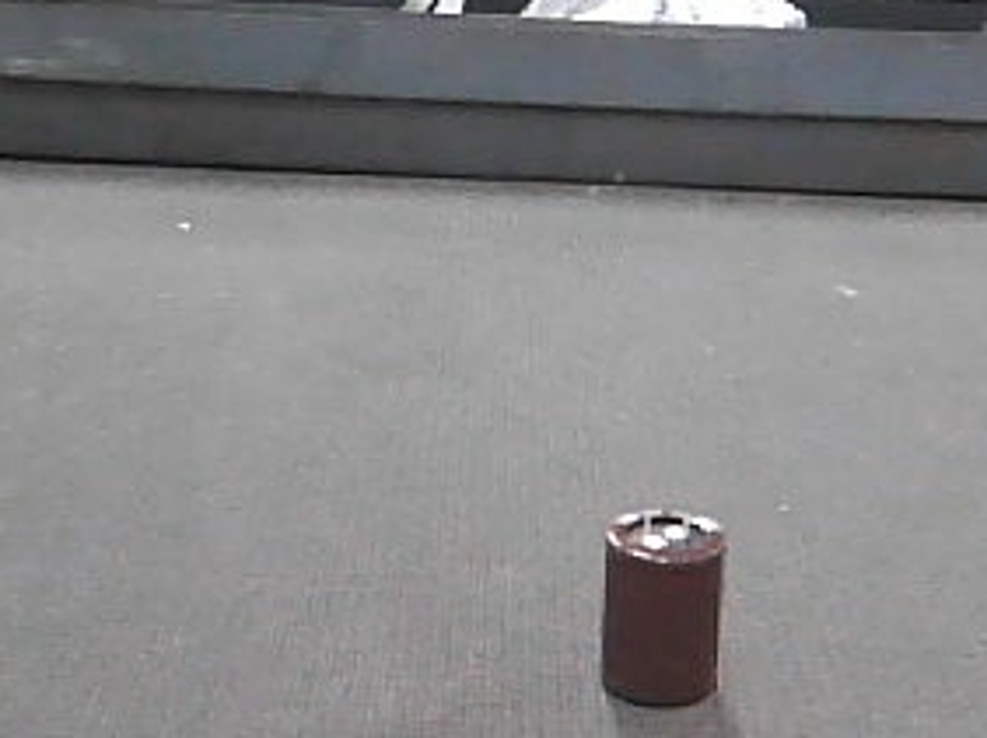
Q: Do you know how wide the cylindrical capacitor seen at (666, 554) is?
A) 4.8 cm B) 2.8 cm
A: B) 2.8 cm
